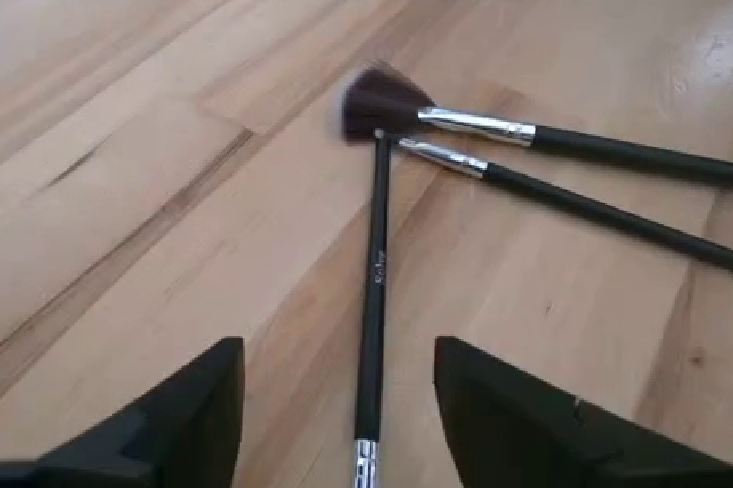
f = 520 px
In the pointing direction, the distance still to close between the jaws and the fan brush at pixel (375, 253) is 2.2in.
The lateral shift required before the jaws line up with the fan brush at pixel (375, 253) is 0.6in right.
